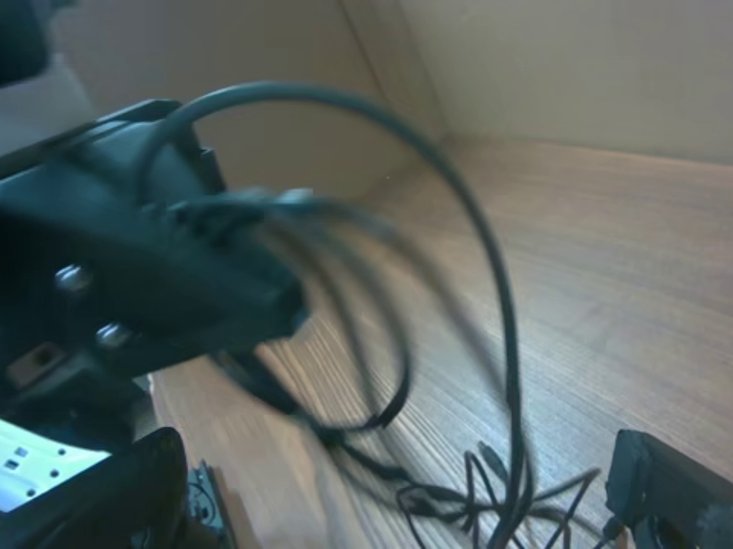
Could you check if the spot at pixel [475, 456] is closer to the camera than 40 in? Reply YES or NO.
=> YES
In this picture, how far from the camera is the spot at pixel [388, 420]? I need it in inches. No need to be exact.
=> 22 in
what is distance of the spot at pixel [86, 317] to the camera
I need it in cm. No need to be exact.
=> 15 cm
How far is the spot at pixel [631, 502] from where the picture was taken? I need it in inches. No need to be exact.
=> 3 in
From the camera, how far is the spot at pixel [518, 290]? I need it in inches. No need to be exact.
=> 24 in
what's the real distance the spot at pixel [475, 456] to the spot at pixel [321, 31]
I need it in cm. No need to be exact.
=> 81 cm
